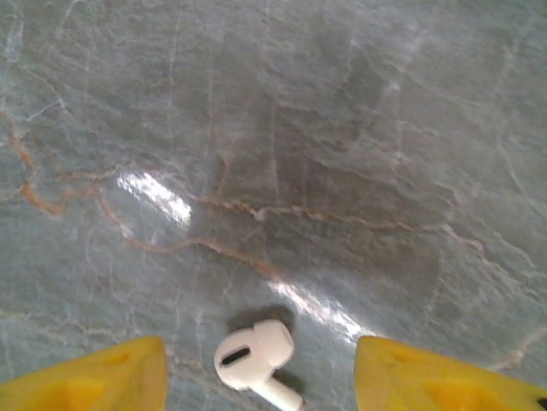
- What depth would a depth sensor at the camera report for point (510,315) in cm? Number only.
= 11.4
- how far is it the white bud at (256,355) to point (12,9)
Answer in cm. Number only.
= 11.4
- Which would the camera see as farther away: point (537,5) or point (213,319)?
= point (213,319)
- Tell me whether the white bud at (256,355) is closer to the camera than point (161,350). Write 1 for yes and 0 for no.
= 0
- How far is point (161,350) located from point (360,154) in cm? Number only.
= 6.7
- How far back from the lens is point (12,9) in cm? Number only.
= 10.5
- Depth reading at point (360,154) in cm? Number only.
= 10.6
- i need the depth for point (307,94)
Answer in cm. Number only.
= 10.3
